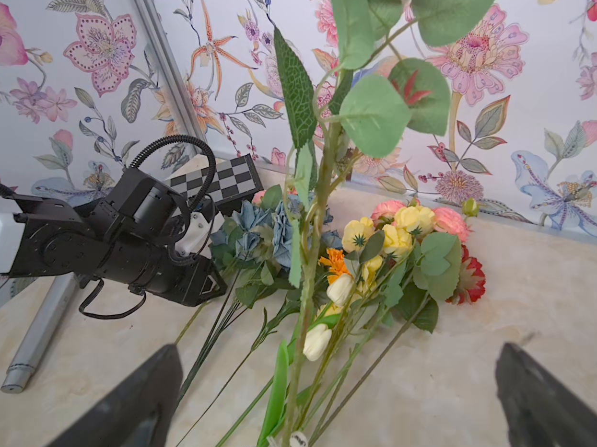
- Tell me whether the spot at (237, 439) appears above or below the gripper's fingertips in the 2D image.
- Below
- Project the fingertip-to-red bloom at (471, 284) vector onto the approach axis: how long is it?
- 31.1 cm
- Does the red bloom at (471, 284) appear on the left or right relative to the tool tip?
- Right
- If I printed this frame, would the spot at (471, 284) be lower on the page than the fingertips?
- No
